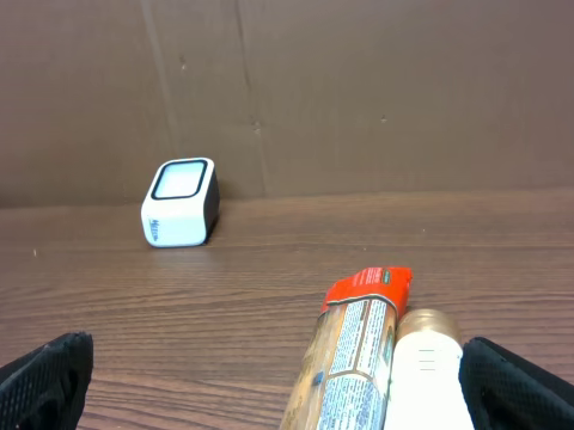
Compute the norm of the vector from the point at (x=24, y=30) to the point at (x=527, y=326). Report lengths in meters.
0.805 meters

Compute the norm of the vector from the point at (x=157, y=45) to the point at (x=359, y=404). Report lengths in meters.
0.576 meters

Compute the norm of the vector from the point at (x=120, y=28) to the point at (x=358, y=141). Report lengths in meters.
0.409 meters

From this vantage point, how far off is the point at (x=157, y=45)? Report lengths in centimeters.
59.2 centimeters

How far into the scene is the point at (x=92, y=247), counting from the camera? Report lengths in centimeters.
56.5 centimeters

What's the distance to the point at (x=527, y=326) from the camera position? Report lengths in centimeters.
33.6 centimeters

